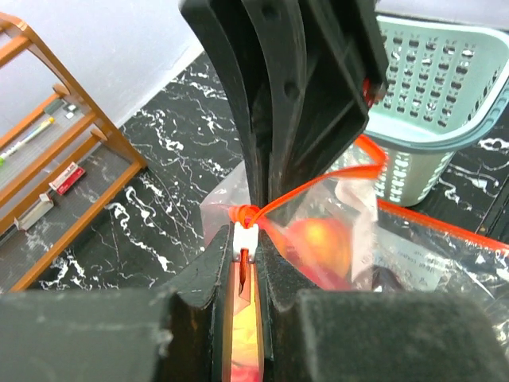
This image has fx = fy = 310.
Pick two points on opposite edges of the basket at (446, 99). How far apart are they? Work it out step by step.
True size ≈ 20.8 cm
Edges: (429, 191), (447, 23)
Apparent size = √((447 - 429)² + (191 - 23)²) = 169 px
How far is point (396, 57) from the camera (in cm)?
44.8
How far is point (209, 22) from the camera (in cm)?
13.4
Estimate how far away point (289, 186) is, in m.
0.164
